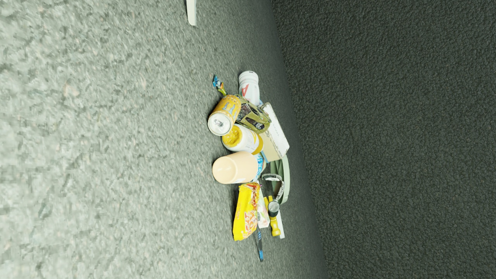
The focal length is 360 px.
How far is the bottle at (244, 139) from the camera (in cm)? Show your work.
Edge pixels: (223, 135), (258, 153)
True span across the view ≈ 10.5 cm
Span in the image = √((258 − 223)² + (153 − 135)²) = 39 px
Distance from the camera = focal length × true span / span in the image = 360 × 10.5 / 39 = 96.9 cm
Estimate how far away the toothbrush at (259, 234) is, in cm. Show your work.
Edge pixels: (258, 213), (262, 261)
True span across the view ≈ 12.9 cm
Span in the image = √((262 − 258)² + (261 − 213)²) = 48 px
Distance from the camera = focal length × true span / span in the image = 360 × 12.9 / 48 = 96.8 cm
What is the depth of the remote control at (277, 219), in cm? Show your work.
Edge pixels: (271, 196), (278, 235)
True span across the view ≈ 13.9 cm
Span in the image = √((278 − 271)² + (235 − 196)²) = 40 px
Distance from the camera = focal length × true span / span in the image = 360 × 13.9 / 40 = 125.1 cm
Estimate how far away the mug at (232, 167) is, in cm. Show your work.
Edge pixels: (212, 167), (258, 167)
True span across the view ≈ 10.5 cm
Span in the image = 258 − 212 = 46 px
Distance from the camera = focal length × true span / span in the image = 360 × 10.5 / 46 = 82.2 cm
